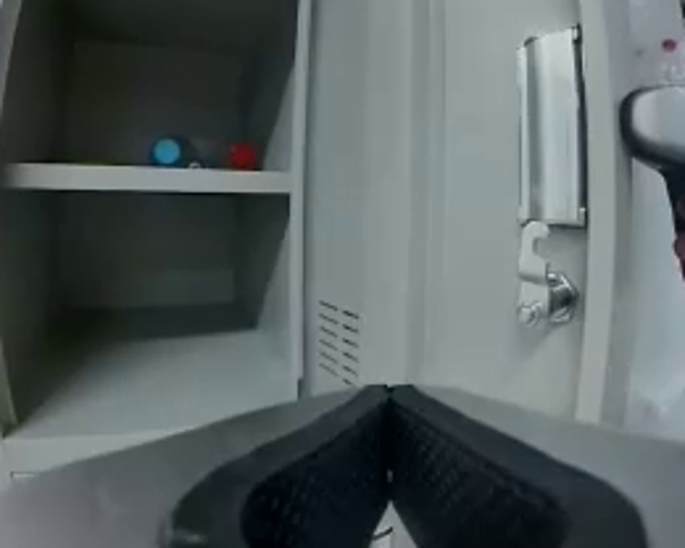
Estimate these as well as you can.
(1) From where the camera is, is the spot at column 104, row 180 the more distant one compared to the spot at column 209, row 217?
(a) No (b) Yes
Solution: a
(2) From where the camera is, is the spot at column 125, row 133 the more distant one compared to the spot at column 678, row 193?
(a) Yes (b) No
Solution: a
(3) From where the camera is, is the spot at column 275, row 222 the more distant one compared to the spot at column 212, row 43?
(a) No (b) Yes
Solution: a
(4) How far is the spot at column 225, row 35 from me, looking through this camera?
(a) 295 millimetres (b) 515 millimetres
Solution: b
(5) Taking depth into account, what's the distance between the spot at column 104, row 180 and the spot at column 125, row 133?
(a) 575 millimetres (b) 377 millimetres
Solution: b
